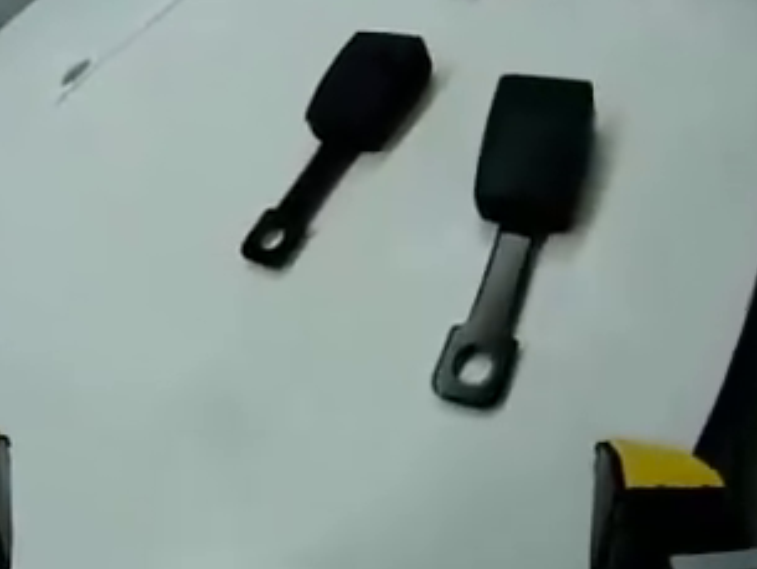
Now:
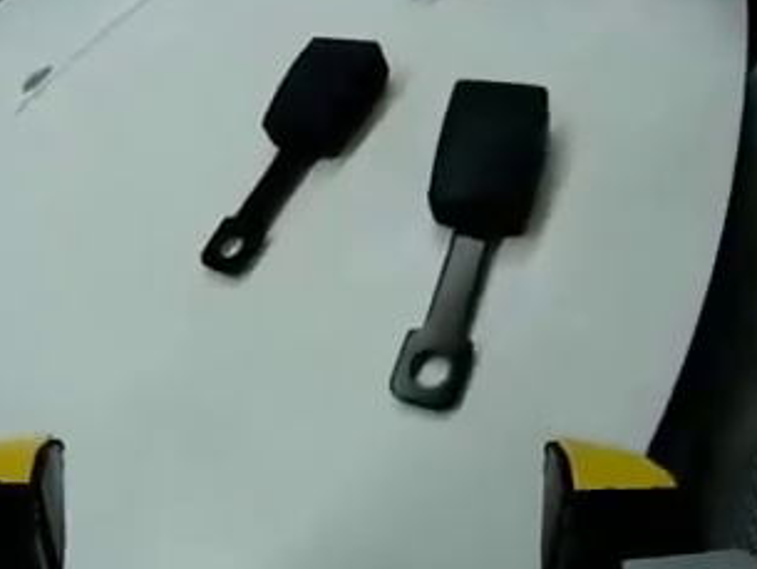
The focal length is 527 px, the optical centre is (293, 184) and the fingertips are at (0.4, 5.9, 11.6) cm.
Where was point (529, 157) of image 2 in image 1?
[574, 153]
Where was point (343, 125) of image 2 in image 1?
[386, 119]
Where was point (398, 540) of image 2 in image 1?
[437, 541]
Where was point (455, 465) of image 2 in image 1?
[498, 465]
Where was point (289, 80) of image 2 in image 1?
[331, 74]
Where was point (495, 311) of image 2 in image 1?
[540, 308]
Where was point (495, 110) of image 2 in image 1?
[540, 106]
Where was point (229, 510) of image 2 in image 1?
[263, 507]
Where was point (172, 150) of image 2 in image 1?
[212, 142]
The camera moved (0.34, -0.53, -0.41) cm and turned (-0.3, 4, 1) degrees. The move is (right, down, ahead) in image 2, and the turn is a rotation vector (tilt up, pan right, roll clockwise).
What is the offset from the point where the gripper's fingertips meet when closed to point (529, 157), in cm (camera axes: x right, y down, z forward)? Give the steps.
Match in image 1: (574, 153)
Lens distortion: too large to triangulate
Depth by eye ≈ 21.4 cm
Right of the camera ≈ 10.3 cm
Down from the camera ≈ -1.2 cm
From the fingertips = (right, down, depth) - fingertips = (10.3, -1.2, 21.4) - (0.4, 5.9, 11.6) = (9.9, -7.1, 9.8) cm
Would the fingertips close on that exact spot? no
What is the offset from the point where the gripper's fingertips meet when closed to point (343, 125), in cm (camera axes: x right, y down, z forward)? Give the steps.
Match in image 1: (386, 119)
Lens distortion: small
Corrected for the turn = (386, 119) rotated by (0.3, -4, -1) degrees = (347, 116)
Disparity in y = 116 - 125 = -9 px, too small to triangulate
Depth by eye ≈ 28.1 cm
Right of the camera = (x - centre x) · depth / focal length = (343 - 293) · 28.1 / 527 = 2.7 cm
Down from the camera = (y - centre y) · depth / focal length = (125 - 184) · 28.1 / 527 = -3.1 cm
From the fingertips = (right, down, depth) - fingertips = (2.7, -3.1, 28.1) - (0.4, 5.9, 11.6) = (2.3, -9.0, 16.5) cm
Would the fingertips close on that exact spot? no
